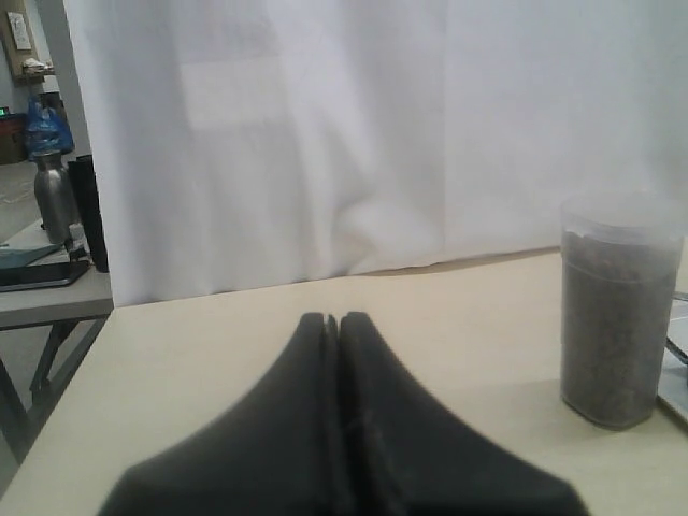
Next: the point at (581, 313) or the point at (70, 205), which is closer to the camera? Format: JSON
Answer:
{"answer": "point at (581, 313)"}
What's the straight distance from the point at (581, 313) over to the point at (130, 439) (m)? Format: JSON
Answer:
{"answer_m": 0.40}
How far is the point at (595, 257) from me, looking through this camera (m)? Format: JSON
Answer:
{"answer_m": 0.39}
what is distance of the point at (156, 418) to the camera
Give it in m. Format: JSON
Answer:
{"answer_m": 0.50}
Need the farther of the point at (130, 439) and the point at (215, 42) from the camera. Format: JSON
Answer:
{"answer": "point at (215, 42)"}
